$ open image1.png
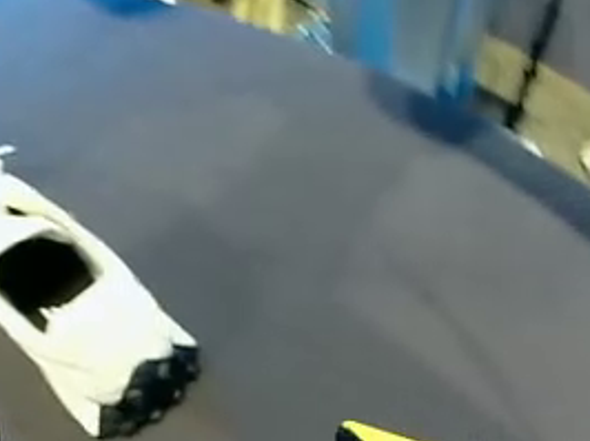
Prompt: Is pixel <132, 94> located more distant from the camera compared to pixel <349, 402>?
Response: yes

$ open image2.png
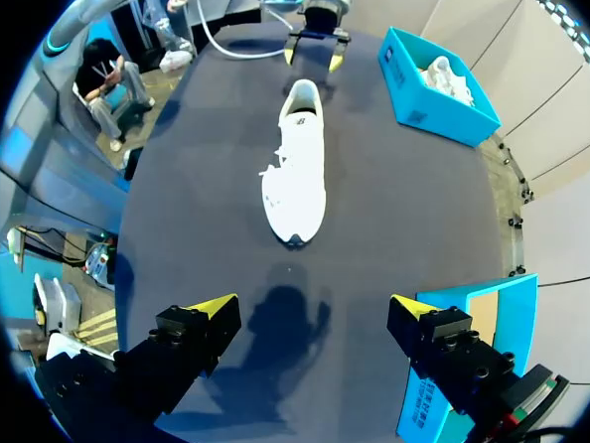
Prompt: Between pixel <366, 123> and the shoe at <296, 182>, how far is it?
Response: about 11 inches

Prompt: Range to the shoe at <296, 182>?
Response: about 12 inches

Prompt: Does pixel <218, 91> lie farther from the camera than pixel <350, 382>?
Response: yes

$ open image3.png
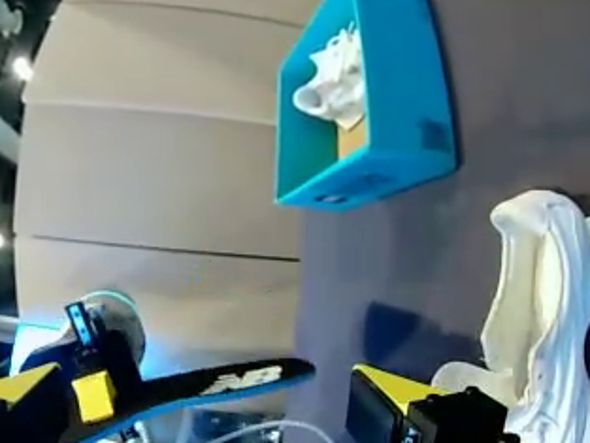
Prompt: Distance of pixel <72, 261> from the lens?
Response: about 69 inches

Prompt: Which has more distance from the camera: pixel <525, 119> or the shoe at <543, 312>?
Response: pixel <525, 119>

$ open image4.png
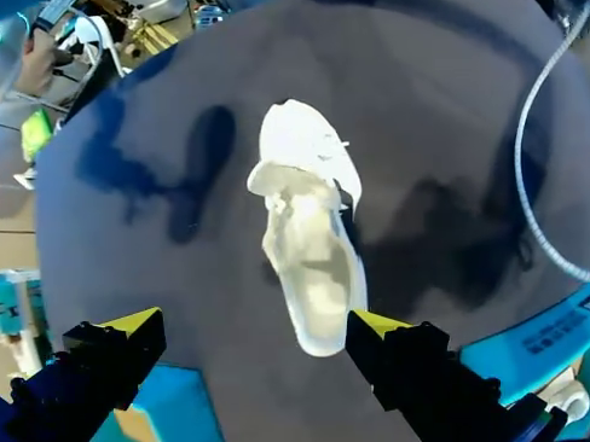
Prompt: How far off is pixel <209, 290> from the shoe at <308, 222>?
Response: about 9 inches

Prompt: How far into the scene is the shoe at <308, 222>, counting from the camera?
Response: about 9 inches

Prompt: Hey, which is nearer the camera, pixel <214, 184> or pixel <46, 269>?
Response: pixel <214, 184>

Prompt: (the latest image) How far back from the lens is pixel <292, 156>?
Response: about 10 inches

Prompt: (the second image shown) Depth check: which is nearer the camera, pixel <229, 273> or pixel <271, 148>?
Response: pixel <229, 273>

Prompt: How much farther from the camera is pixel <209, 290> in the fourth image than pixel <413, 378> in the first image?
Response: 2 inches

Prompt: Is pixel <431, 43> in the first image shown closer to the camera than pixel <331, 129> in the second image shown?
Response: no

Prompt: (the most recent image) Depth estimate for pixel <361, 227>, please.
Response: about 12 inches

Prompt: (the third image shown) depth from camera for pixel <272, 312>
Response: about 82 inches

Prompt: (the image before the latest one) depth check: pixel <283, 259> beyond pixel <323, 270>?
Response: yes

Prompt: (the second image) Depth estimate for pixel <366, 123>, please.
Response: about 17 inches

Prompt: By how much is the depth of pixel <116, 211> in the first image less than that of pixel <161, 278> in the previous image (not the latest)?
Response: 60 inches

